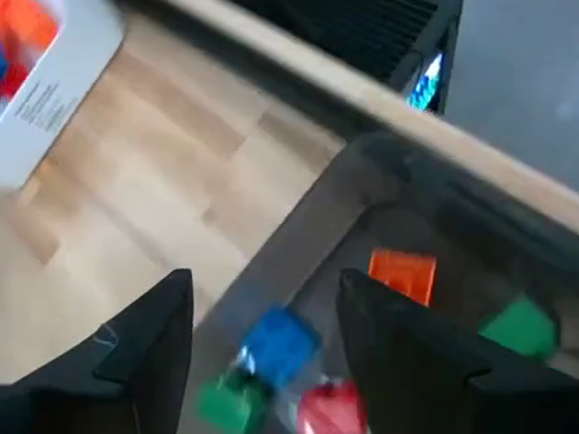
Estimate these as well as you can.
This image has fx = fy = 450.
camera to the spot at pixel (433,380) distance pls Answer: The spot at pixel (433,380) sits about 7.0 cm away.
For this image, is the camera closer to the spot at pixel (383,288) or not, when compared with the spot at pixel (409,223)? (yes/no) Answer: yes
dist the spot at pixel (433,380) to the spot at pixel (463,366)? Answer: About 0.6 cm, straight-line.
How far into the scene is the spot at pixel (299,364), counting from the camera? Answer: Close to 24.8 cm.
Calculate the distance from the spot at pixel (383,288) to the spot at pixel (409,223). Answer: My estimate is 18.3 cm.
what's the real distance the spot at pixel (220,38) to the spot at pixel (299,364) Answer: About 22.5 cm.
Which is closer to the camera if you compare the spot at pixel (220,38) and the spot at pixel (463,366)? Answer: I'd say the spot at pixel (463,366).
